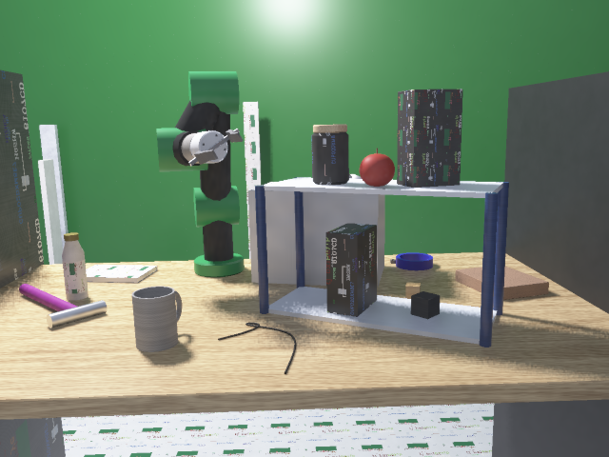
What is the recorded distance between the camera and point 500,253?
102.9 centimetres

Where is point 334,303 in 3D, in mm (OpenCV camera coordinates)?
(57, 143, 1050)

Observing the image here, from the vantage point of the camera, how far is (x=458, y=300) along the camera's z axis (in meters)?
1.144

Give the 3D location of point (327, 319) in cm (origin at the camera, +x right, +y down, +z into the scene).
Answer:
(4.4, 17.2, 103.5)

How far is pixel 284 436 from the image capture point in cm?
221.0

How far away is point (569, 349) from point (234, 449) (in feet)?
5.154

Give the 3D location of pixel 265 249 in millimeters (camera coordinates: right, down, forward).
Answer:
(-77, 42, 1063)

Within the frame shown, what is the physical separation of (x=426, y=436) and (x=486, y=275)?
5.000 feet

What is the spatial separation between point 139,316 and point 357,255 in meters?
0.398

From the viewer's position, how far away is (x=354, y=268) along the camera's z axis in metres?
1.018

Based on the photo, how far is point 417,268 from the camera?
1.379 m

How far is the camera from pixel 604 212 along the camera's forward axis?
1.051 meters

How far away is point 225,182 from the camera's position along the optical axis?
1330 millimetres

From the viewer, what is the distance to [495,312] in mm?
1041

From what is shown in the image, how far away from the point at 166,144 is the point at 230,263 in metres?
0.344

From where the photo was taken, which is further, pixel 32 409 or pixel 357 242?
pixel 357 242

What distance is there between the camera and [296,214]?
120.2 centimetres

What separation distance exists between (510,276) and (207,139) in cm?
71.9

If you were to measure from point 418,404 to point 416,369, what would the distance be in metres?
0.061
